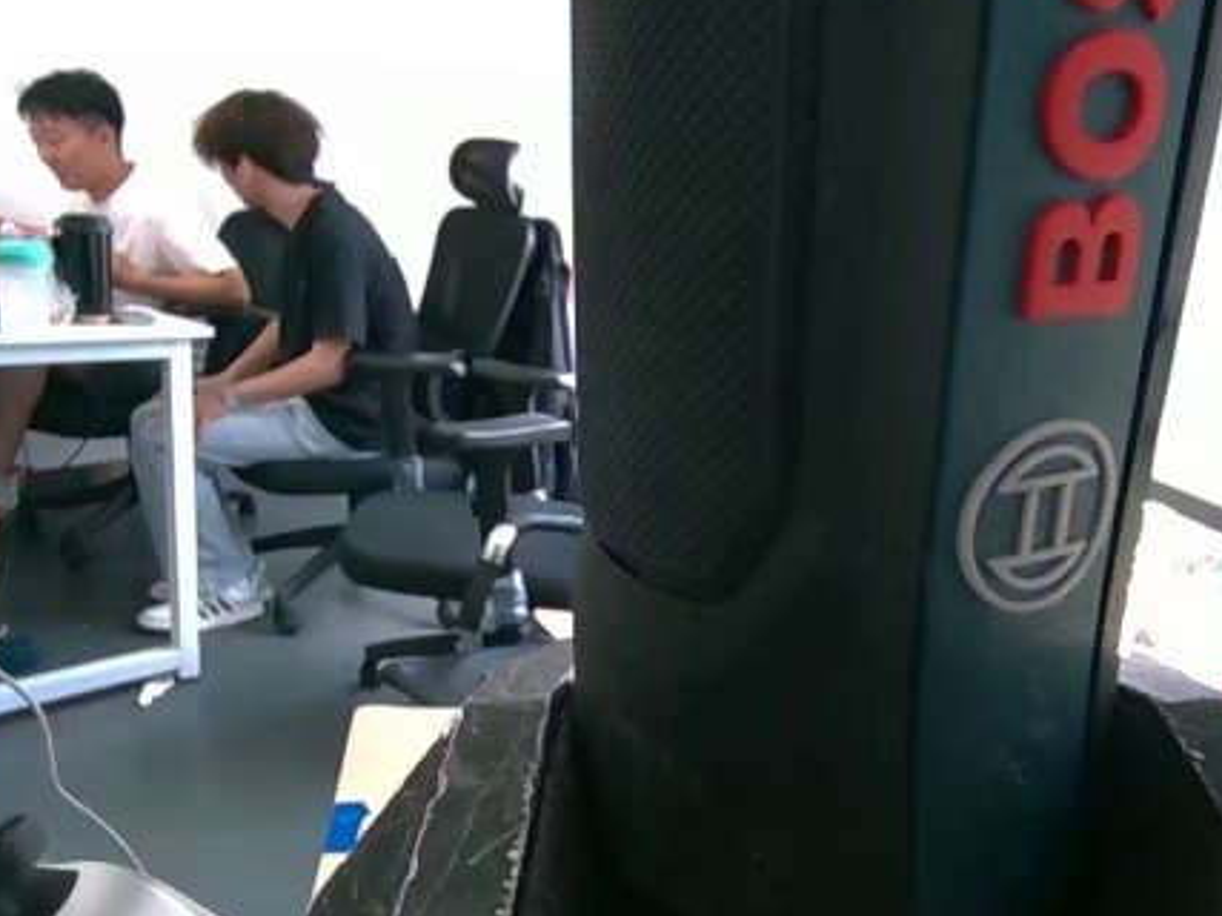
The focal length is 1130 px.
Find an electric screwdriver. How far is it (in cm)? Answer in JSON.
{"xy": [897, 113], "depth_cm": 5.4}
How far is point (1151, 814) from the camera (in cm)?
7.4
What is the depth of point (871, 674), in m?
0.063
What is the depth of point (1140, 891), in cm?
7.5
